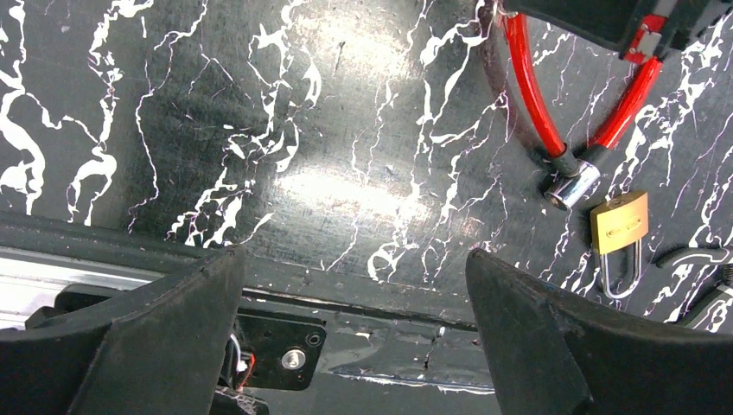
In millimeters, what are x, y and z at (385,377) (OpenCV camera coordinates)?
(24, 160, 357)

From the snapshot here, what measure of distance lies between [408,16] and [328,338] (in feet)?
0.87

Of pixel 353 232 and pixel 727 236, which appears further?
pixel 727 236

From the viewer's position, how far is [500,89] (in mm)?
292

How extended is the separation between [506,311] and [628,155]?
321mm

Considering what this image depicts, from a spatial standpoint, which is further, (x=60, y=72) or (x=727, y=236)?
(x=727, y=236)

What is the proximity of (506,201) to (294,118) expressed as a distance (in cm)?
19.4

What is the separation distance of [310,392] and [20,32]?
333 mm

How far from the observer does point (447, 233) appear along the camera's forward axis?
1.057 ft

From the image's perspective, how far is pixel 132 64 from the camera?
0.23 meters

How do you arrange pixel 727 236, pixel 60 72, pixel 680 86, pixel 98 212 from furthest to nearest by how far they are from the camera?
pixel 727 236, pixel 680 86, pixel 98 212, pixel 60 72

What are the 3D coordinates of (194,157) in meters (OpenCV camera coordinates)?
(-0.113, -0.036, 0.255)

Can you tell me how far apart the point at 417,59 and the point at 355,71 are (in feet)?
0.15

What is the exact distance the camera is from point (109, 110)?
23.4 centimetres

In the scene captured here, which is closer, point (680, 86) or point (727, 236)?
point (680, 86)

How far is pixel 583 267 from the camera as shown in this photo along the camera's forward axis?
374 mm

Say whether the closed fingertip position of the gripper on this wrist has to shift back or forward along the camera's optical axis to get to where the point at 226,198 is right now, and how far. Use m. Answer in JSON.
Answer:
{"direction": "forward", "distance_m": 0.119}

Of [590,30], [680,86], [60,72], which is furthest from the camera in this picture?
[680,86]

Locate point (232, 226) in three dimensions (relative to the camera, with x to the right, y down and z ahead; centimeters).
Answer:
(-9.5, 1.2, 27.6)

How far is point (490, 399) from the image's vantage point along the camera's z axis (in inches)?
15.65

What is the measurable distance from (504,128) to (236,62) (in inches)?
8.24

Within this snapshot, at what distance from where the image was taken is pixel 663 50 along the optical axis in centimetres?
15.6

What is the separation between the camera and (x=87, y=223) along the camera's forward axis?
0.25 meters

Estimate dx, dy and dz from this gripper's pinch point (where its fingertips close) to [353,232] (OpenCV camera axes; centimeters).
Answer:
(-0.2, -0.1, 15.1)

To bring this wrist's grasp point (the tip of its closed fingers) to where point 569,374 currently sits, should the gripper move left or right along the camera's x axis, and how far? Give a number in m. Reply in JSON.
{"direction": "right", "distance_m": 0.046}

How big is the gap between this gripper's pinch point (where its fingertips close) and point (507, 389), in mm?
70

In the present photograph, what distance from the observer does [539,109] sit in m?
0.27
